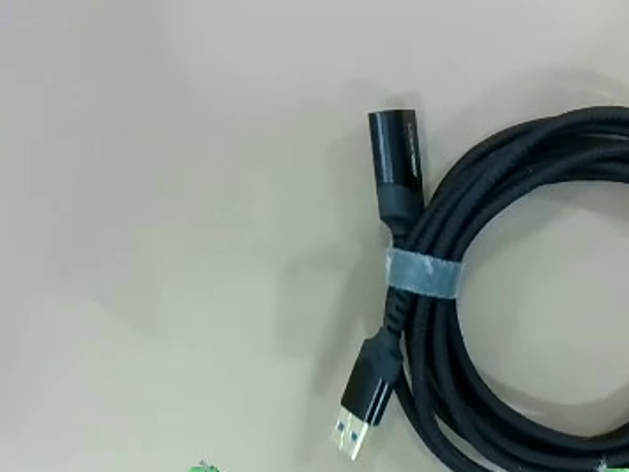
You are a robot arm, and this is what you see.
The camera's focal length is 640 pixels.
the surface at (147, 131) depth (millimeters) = 195
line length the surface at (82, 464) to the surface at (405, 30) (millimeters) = 180
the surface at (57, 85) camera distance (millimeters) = 196
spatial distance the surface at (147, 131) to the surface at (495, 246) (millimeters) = 113
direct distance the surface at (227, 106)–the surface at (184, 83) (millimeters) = 16
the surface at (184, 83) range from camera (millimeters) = 193
